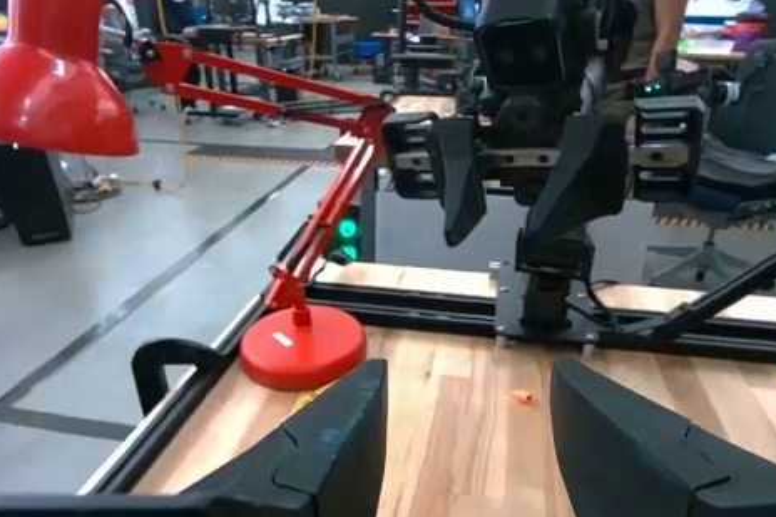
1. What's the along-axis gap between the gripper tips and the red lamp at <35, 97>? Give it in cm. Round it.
Approximately 30cm.
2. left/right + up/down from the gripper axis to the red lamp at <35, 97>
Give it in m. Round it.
It's 0.28m to the left and 0.06m up.
